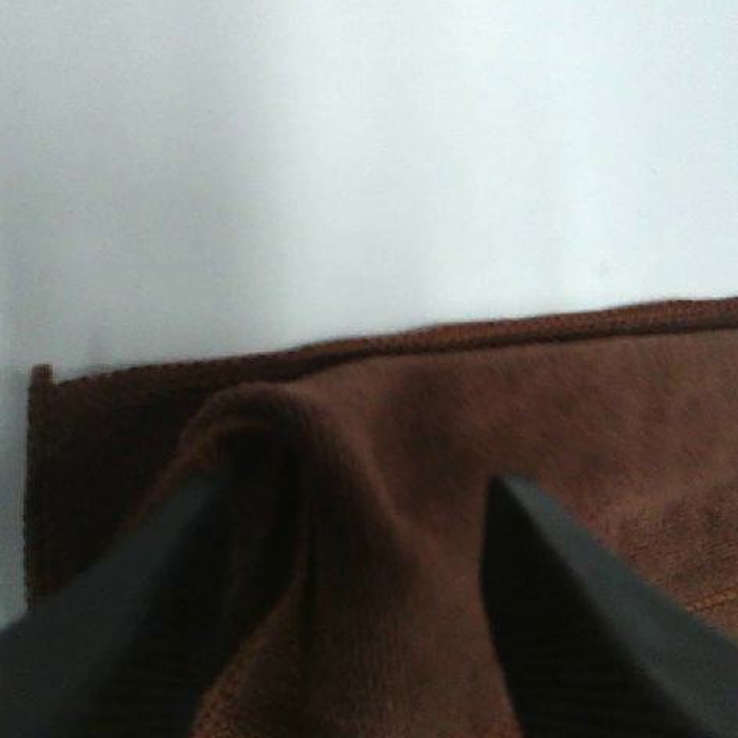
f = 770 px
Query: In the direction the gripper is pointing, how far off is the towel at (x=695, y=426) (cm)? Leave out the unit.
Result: 7.5
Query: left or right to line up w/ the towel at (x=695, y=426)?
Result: right
